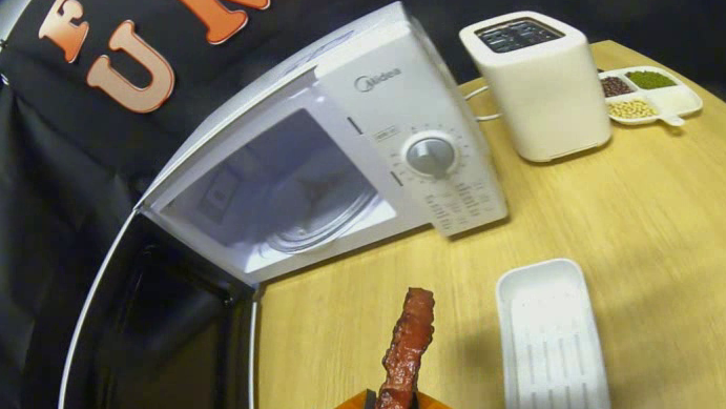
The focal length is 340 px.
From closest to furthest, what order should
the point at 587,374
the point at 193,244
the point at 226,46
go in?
the point at 587,374
the point at 193,244
the point at 226,46

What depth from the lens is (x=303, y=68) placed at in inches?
10.23

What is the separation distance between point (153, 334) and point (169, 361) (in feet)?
0.13

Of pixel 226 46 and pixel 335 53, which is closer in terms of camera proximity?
pixel 335 53

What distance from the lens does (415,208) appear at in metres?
0.37

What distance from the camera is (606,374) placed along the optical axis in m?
0.19

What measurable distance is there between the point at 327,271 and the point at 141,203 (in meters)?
0.28

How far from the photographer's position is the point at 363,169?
332 millimetres

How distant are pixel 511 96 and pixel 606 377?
30.8 centimetres

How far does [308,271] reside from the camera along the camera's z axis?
0.47 meters

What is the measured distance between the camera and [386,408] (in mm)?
106

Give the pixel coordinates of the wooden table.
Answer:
(703, 262)

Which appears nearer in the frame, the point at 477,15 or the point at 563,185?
the point at 563,185

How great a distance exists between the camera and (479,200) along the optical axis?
1.031 ft

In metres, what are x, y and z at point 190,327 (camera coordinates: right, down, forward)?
(-0.220, 0.166, 0.366)

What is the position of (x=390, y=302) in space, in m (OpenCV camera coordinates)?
(0.030, 0.123, 0.365)

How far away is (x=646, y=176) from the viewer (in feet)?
0.92

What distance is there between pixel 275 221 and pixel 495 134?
1.183ft
